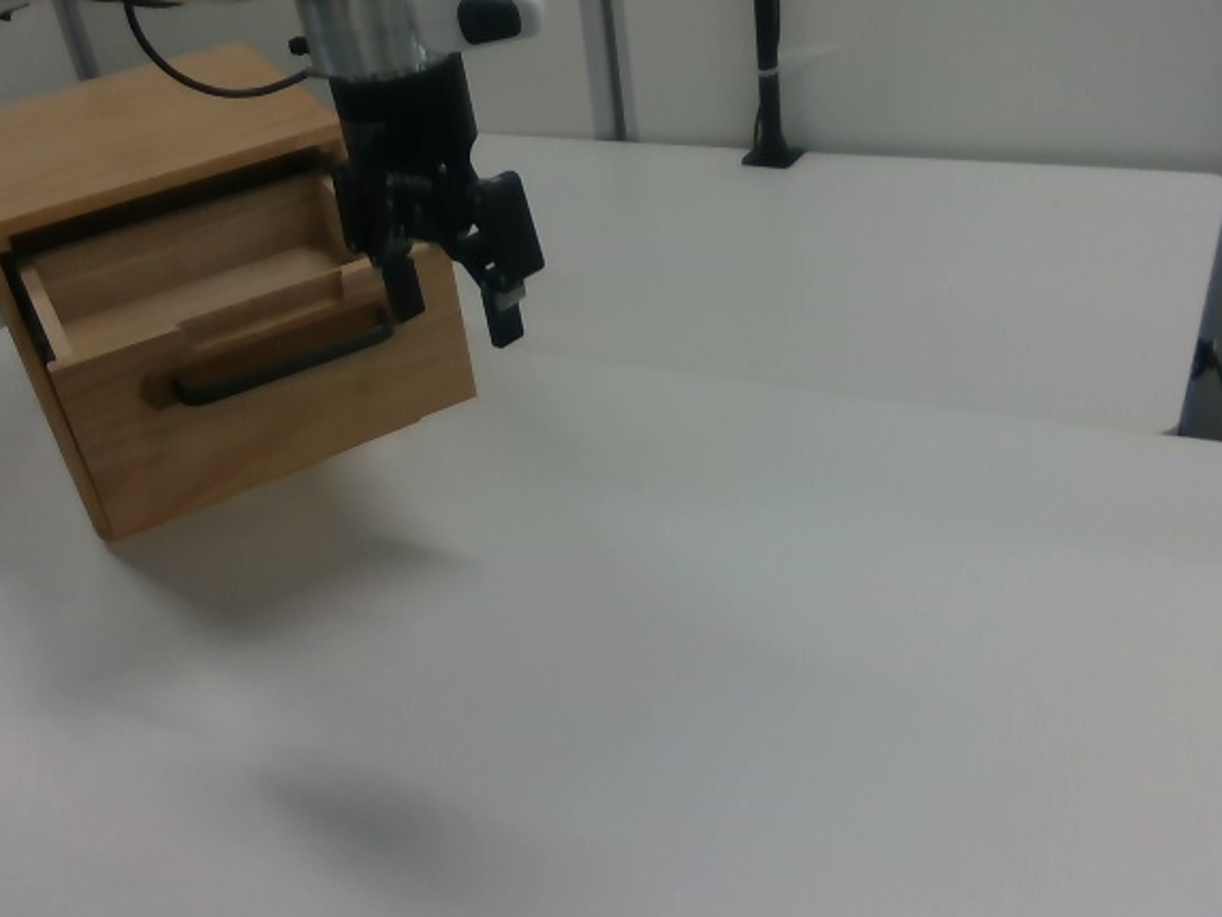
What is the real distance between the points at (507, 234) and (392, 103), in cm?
9.2
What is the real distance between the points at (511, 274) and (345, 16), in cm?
16.0
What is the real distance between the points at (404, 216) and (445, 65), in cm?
9.3
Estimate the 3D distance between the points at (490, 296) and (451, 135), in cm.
9.3
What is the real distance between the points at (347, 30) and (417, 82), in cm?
4.7
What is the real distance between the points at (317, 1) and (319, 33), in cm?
1.7
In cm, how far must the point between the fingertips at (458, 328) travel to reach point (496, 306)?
5.6
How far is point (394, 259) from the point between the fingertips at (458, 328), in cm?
6.0
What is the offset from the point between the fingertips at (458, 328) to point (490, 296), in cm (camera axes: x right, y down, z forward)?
2.4, -1.4, -5.4
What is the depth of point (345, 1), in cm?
66.3
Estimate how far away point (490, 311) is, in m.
0.75
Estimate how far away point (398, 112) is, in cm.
69.8
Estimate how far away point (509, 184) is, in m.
0.71
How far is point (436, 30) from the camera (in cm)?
67.8
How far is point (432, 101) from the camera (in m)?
0.70
